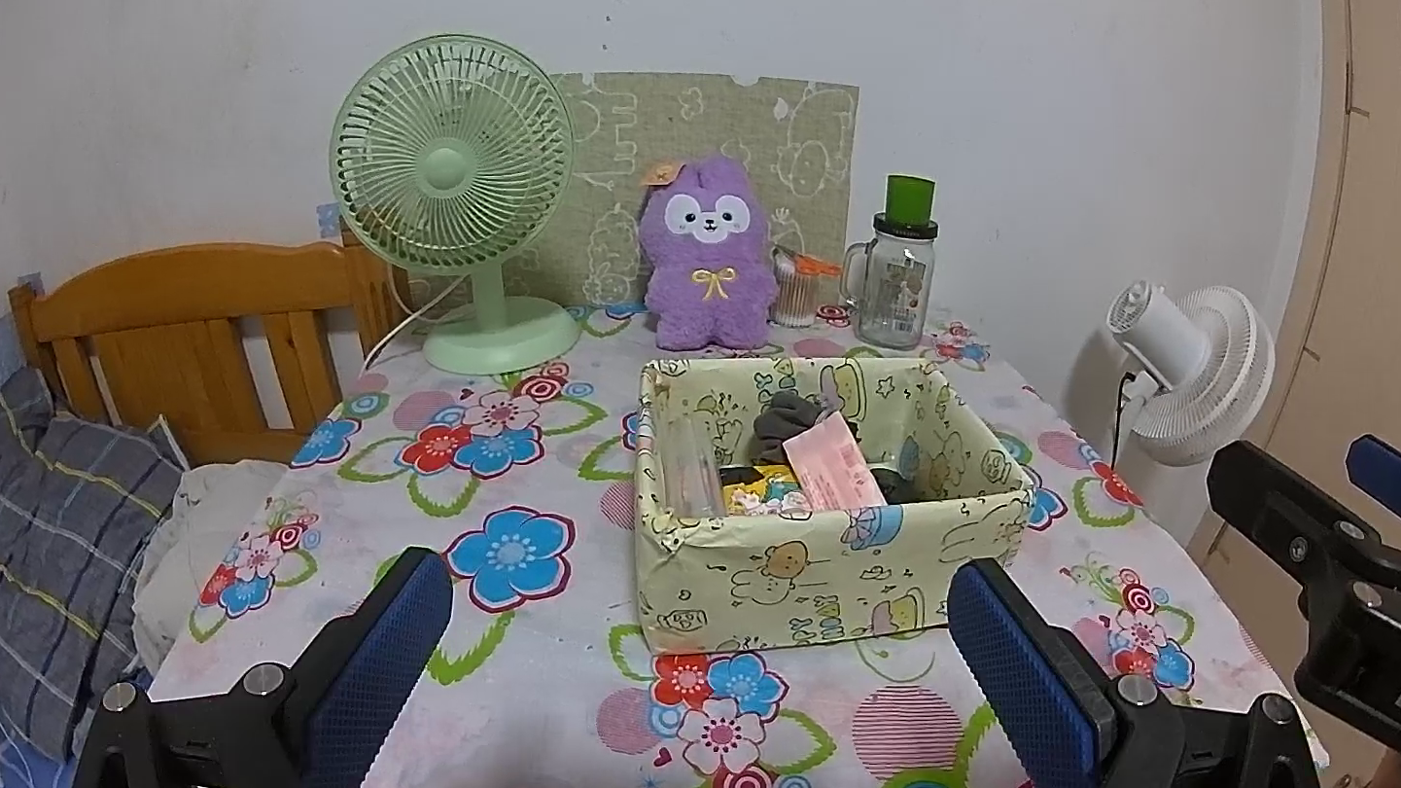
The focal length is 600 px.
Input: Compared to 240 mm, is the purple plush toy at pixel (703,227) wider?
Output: No.
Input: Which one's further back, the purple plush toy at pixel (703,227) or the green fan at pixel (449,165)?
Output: The purple plush toy.
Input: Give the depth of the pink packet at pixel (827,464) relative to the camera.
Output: 332 mm.
